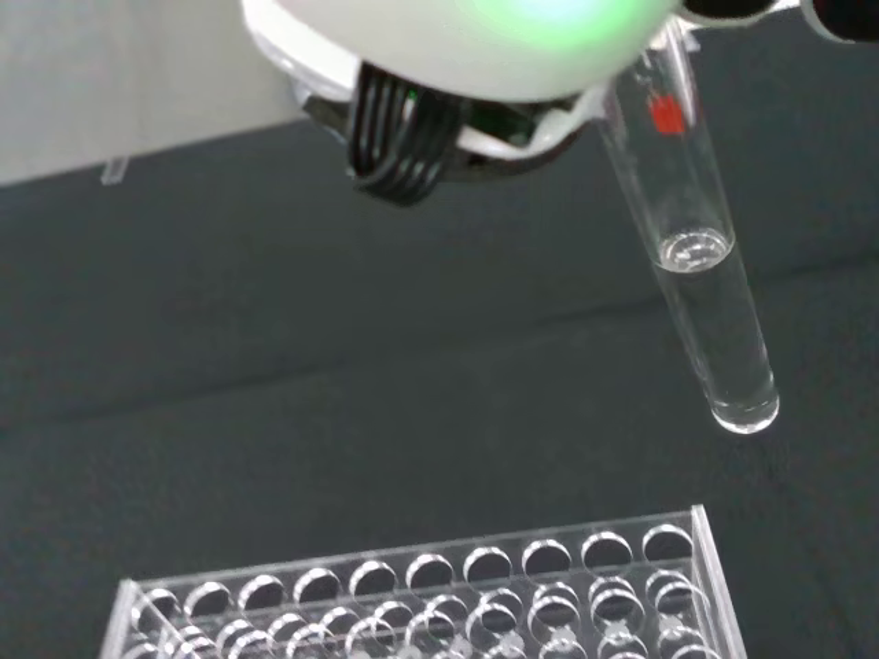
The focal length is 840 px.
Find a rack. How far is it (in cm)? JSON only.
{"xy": [440, 599], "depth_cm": 34.2}
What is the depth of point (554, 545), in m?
0.34
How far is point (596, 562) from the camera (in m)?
0.34
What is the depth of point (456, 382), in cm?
50.5
